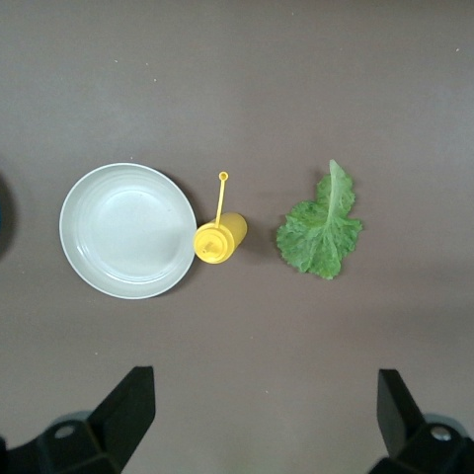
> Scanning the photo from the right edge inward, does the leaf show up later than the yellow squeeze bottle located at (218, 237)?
no
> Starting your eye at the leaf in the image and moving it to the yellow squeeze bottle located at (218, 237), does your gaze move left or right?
left
